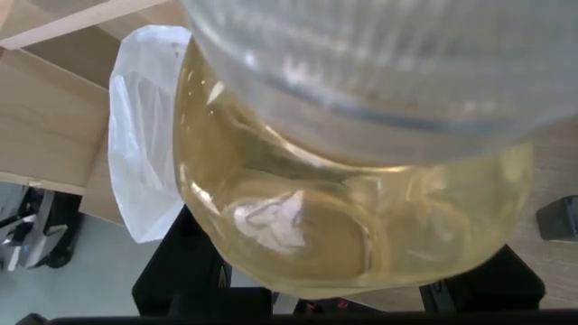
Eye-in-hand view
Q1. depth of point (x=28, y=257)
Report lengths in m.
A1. It's 1.48 meters away.

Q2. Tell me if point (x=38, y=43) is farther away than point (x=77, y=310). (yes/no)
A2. No.

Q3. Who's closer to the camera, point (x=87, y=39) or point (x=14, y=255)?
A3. Point (x=87, y=39) sits closer.

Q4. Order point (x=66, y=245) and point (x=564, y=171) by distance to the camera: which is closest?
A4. Point (x=564, y=171), I think.

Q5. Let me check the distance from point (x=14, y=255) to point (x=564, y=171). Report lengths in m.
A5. Approximately 2.22 meters.

